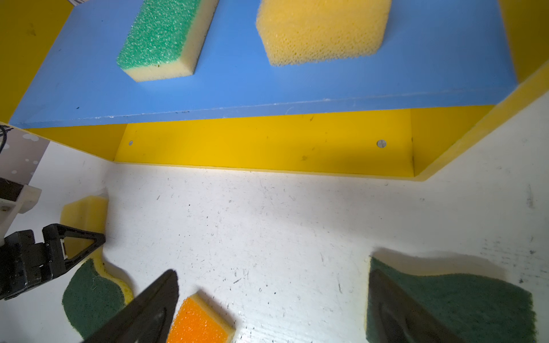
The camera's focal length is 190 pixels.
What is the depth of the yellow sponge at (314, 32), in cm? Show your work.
True span ≈ 6.9 cm
Edges: (258, 32), (384, 32)
Span in pixels = 384 − 258 = 126 px
Distance = focal length × true span / span in pixels = 190 × 6.9 / 126 = 10.4 cm
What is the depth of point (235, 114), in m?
0.140
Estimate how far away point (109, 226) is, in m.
0.336
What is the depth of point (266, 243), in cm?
24.2
